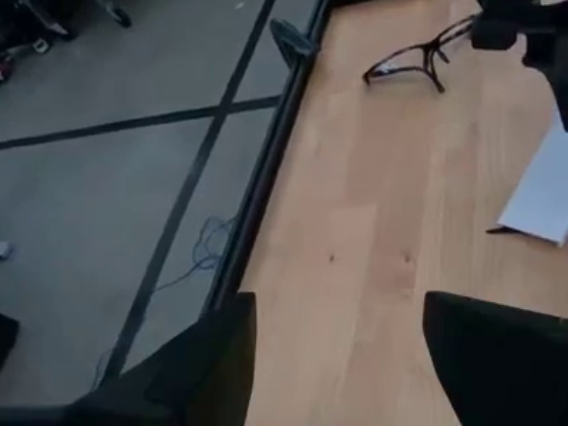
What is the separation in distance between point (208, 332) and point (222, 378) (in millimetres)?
11

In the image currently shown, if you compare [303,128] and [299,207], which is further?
[303,128]

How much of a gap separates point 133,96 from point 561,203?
8.432 feet

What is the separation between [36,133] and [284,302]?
2.905m

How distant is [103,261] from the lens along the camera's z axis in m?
1.911

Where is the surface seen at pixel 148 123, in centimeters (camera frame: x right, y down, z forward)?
(-67.9, -45.0, 237.3)

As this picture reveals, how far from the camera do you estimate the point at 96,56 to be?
3125 mm

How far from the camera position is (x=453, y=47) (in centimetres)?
51.4

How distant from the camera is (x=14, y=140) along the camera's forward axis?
2.912 meters

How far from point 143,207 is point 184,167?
246mm

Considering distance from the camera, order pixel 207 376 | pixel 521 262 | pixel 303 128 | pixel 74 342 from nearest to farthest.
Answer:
1. pixel 207 376
2. pixel 521 262
3. pixel 303 128
4. pixel 74 342

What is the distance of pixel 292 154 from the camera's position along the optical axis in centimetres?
52.6

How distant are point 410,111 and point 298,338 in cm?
26.4

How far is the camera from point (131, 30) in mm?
3125

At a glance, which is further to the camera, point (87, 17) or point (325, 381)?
point (87, 17)

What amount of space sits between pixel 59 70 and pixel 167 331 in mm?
2460

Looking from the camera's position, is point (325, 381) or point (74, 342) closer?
point (325, 381)

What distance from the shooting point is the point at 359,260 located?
0.410 metres

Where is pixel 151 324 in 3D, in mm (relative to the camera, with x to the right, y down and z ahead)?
(-459, 387, 1608)

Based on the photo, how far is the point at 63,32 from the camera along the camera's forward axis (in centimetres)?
339.7

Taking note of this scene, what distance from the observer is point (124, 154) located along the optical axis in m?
2.300

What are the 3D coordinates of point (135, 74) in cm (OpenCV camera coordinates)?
(-85.5, -79.8, 273.8)

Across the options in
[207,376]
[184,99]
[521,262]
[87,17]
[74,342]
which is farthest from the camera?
[87,17]
